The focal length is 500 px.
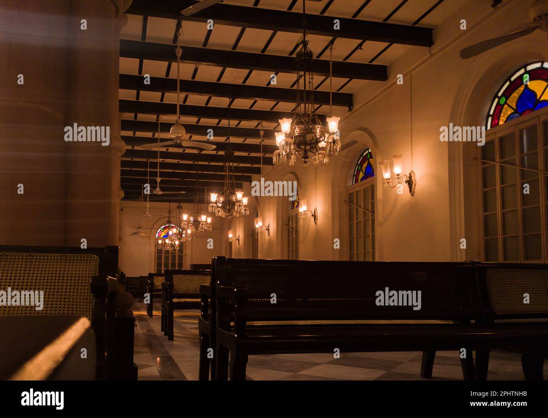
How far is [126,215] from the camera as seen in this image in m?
23.2

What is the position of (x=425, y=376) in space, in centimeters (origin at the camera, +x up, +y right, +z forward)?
(-116, 105, 346)

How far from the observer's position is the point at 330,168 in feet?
37.7

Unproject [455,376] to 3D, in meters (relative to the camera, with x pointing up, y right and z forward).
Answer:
(-1.19, 1.28, 3.53)

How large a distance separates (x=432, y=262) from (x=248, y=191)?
53.1 ft

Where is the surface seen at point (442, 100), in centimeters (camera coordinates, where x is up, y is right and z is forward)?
(161, 250, 738)

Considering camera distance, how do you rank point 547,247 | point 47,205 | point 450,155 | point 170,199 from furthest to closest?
1. point 170,199
2. point 450,155
3. point 547,247
4. point 47,205

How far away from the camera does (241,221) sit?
20.1 m

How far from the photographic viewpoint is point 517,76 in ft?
20.9

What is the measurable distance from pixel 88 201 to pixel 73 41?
1.13 metres

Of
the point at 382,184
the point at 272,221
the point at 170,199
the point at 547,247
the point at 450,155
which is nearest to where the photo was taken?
the point at 547,247

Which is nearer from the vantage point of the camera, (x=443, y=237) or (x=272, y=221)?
(x=443, y=237)

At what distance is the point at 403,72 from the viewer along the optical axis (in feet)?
28.3

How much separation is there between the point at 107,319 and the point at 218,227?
22.0 m

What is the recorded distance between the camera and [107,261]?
2.33 metres

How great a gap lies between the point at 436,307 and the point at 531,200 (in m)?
3.82

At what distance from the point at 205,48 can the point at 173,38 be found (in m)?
0.60

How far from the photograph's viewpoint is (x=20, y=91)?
2914mm

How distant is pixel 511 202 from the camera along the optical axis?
635cm

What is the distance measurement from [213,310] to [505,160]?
5.23m

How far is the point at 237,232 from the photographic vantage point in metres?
20.6

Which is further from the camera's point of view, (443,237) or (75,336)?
(443,237)
